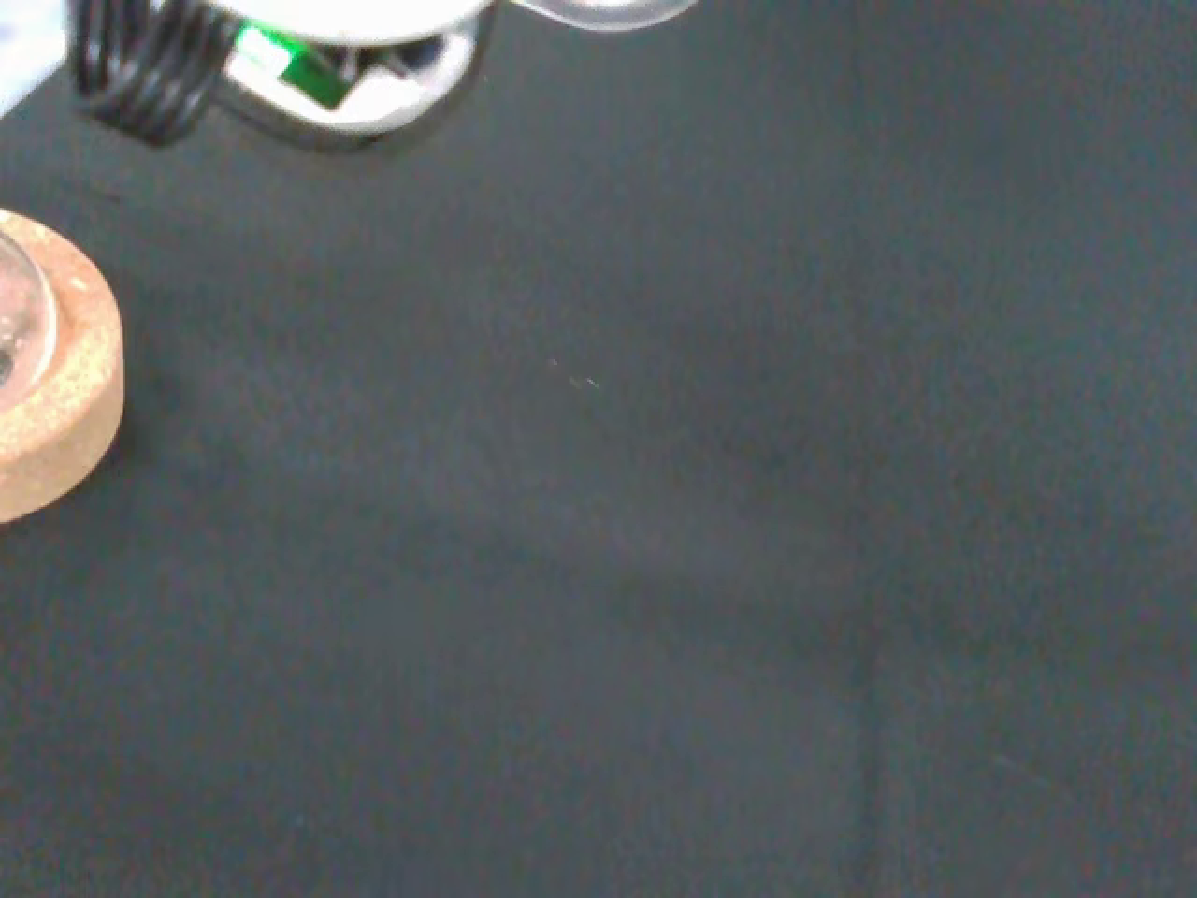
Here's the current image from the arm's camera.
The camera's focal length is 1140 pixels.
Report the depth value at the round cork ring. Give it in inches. Approx. 10.7 inches.
